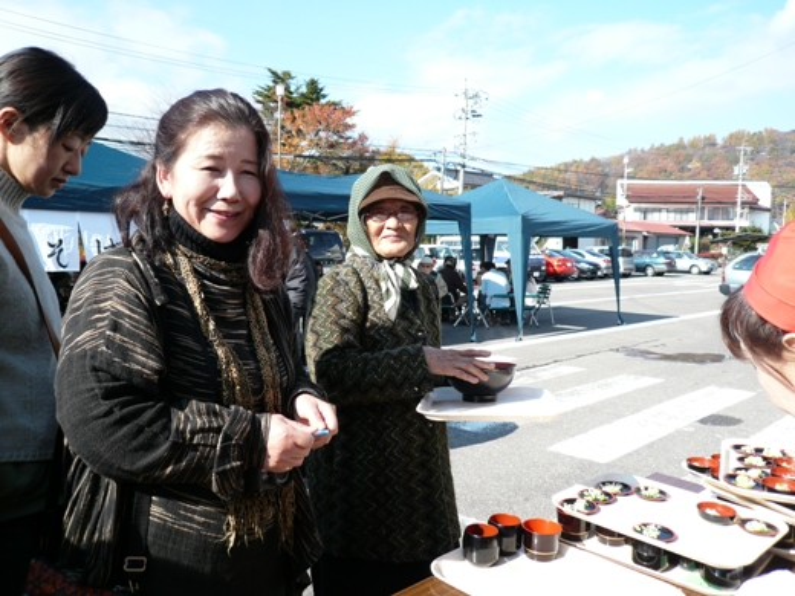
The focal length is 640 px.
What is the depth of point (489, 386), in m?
1.380
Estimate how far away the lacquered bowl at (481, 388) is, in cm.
142.0
